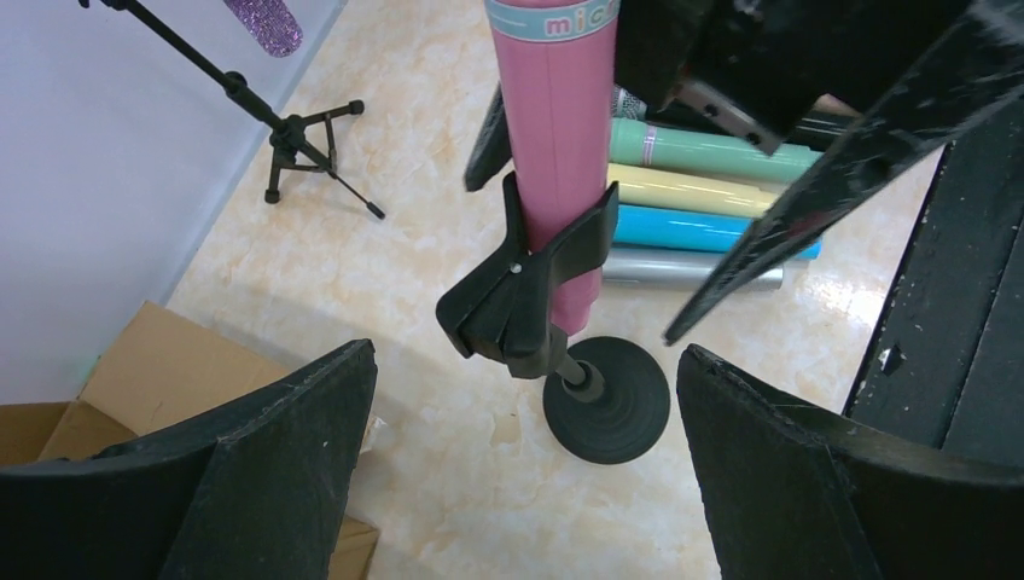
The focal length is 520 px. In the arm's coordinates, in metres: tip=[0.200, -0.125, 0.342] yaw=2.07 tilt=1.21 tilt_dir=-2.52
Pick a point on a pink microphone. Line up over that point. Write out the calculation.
Pink microphone: pixel (552, 33)
Where the gripper would land: (537, 368)
Gap right in the image ≈ 0.021 m
Gap up in the image ≈ 0.074 m
Image right, in the arm's axes = (cos(yaw), sin(yaw)) = (cos(2.07), sin(2.07)) = (-0.479, 0.878)
Image up, in the arm's axes = (-sin(yaw), cos(yaw)) = (-0.878, -0.479)
Move = gap right * image right + gap up * image up = 0.021 * (-0.479, 0.878) + 0.074 * (-0.878, -0.479) = (-0.075, -0.017) m
New position = tip + move = (0.200, -0.125) + (-0.075, -0.017) = (0.125, -0.142) m
Distance to move = sqrt((-0.075)^2 + (-0.017)^2) = 0.077 m
Lined up before moving (within 0.02 m)? 0.077 >= 0.02, so no
